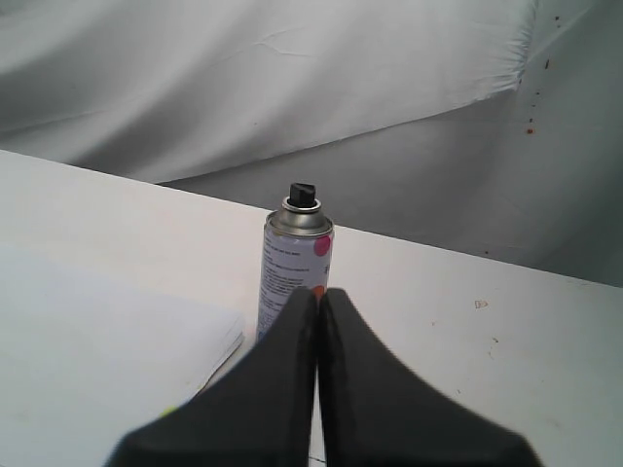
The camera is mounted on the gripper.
Give the 3D distance separating the black nozzle at [302, 192] and the paper at [100, 354]. Report lengths in m. Roughly is fine. Number only.

0.22

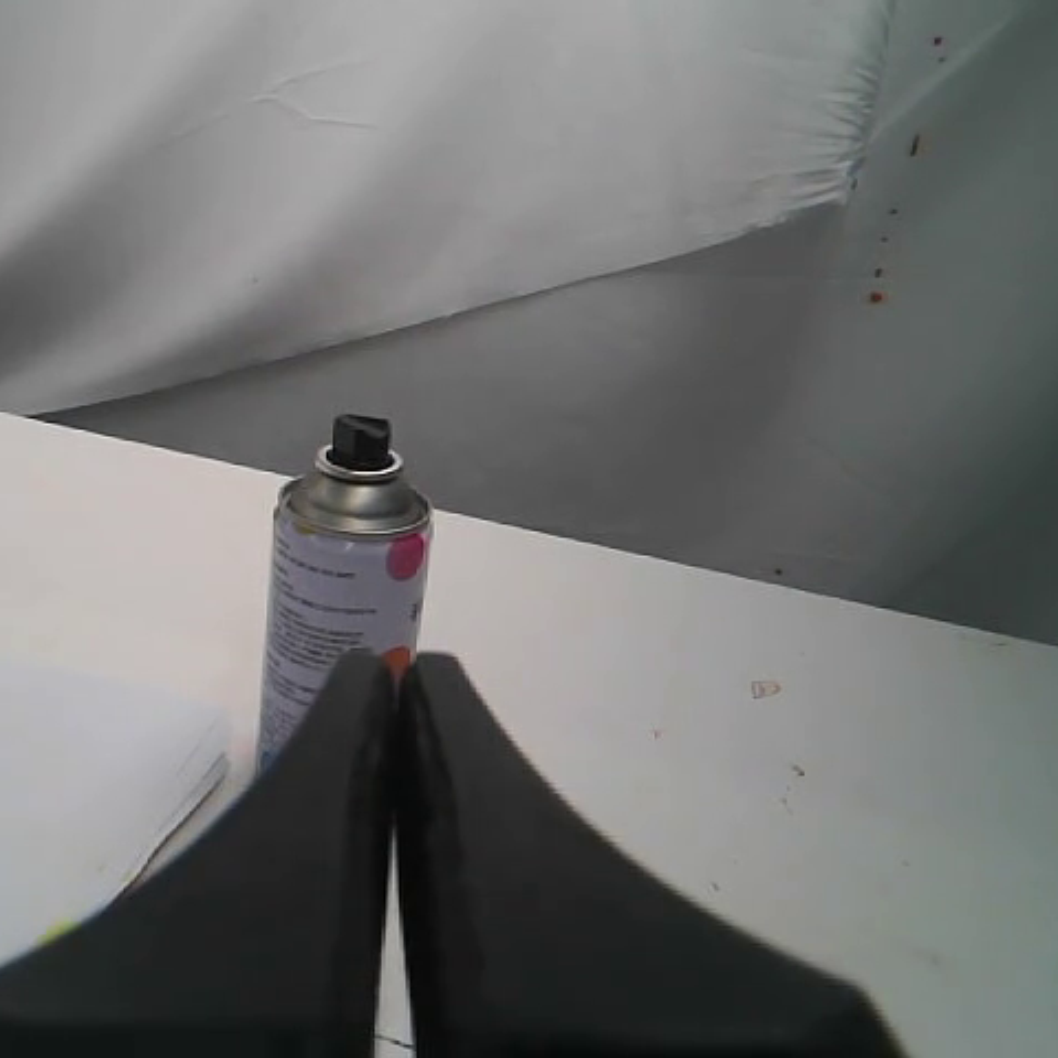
Give the 3D distance separating the black nozzle at [360, 435] and the spray can at [349, 523]. Report lengths in m. Roughly is fine. Number only.

0.03

